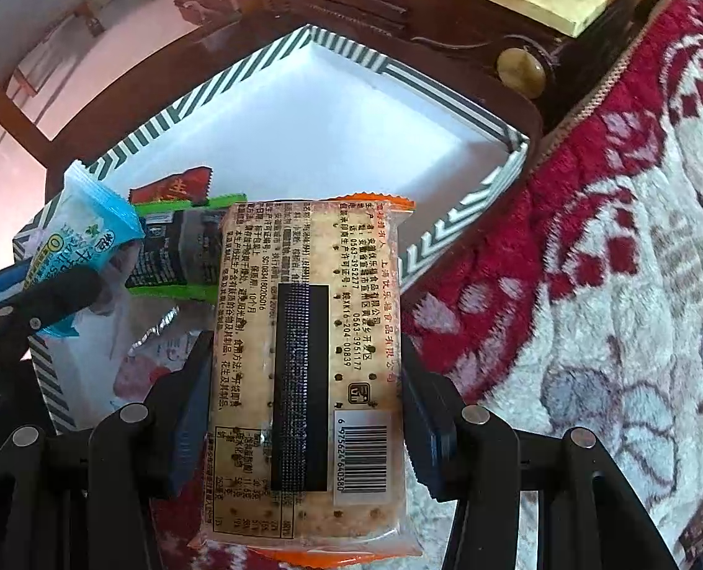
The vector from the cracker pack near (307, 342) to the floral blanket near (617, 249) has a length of 23.1 cm.
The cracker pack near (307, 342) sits 10.5 cm from the camera.
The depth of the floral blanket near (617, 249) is 21.8 cm.
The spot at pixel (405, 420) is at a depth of 9.7 cm.
